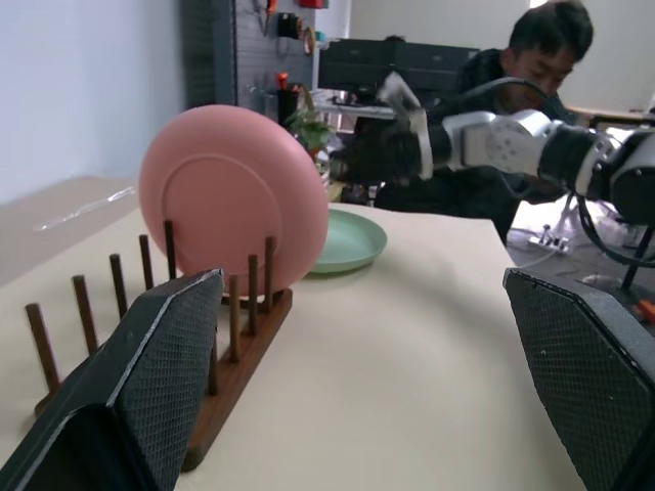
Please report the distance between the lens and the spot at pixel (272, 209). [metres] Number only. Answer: 0.356
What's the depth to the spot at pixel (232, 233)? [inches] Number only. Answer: 14.8
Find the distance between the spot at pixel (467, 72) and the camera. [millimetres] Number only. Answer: 1065
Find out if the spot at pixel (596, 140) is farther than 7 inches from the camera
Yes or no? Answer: yes
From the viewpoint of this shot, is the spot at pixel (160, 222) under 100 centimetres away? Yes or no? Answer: yes
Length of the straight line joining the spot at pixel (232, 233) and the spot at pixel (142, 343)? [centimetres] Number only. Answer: 31.7
